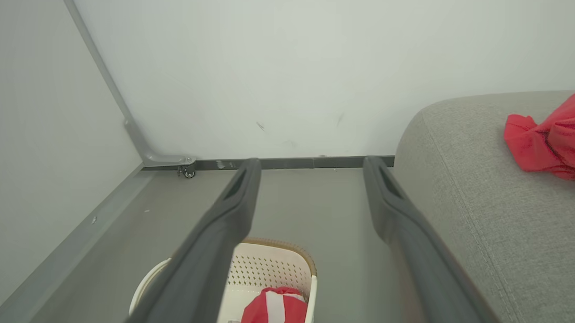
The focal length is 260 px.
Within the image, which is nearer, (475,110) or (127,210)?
(475,110)

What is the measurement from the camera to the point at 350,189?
832 mm

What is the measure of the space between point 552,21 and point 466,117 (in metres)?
0.45

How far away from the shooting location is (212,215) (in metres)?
0.08

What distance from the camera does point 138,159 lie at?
1018mm

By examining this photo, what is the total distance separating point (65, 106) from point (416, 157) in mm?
939

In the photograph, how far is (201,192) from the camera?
0.96 meters

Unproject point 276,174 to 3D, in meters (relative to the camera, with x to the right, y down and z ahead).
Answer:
(-0.042, 0.048, 0.967)

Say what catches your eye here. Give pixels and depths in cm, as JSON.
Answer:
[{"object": "basket", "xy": [277, 268], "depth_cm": 56.5}, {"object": "seat", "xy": [501, 220], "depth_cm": 25.9}]

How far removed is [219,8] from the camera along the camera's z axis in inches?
27.83

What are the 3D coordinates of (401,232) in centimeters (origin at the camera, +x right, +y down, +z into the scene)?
(3.3, 2.1, 7.6)

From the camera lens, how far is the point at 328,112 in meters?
0.83

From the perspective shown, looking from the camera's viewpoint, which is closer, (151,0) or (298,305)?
(298,305)

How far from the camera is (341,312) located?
546 millimetres

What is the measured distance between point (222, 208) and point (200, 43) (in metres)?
0.82

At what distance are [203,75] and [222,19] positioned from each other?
190 millimetres

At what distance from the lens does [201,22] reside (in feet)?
2.42

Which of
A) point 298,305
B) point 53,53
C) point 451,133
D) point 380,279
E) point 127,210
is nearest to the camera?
point 451,133
